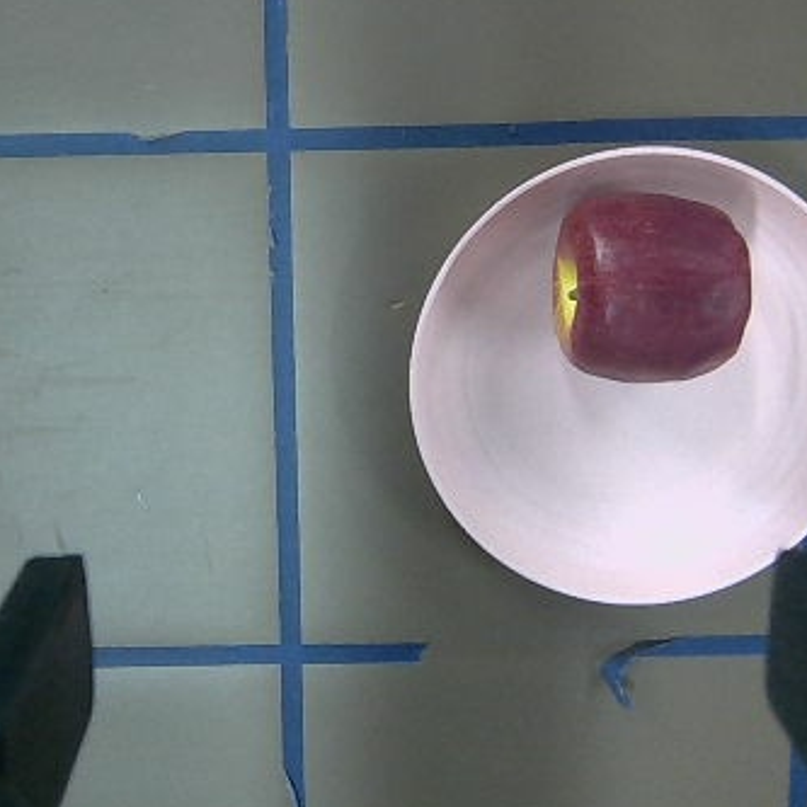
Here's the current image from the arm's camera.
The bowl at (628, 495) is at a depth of 50.3 cm.
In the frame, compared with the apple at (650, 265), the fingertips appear lower.
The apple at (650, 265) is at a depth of 41.6 cm.
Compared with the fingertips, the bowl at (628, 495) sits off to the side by 10.7 cm to the right.
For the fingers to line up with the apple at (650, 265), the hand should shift 9.5 cm to the right.
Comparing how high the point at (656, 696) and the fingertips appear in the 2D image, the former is lower.
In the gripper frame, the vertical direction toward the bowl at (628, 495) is down.
